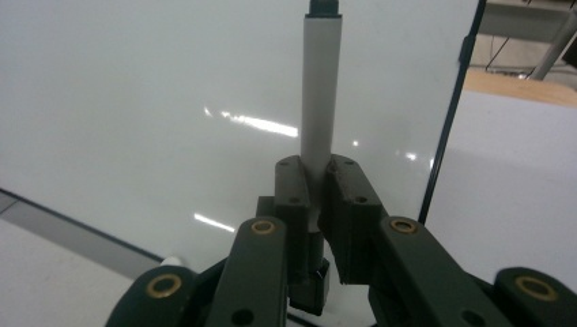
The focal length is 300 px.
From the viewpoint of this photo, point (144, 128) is 6.8 in away.
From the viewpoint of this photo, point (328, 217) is 3.9 in away.
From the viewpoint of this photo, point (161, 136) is 6.6 in away.
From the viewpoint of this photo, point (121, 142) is 6.9 in away.
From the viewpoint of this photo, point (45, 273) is 7.4 in away.
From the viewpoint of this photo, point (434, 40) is 5.4 in away.
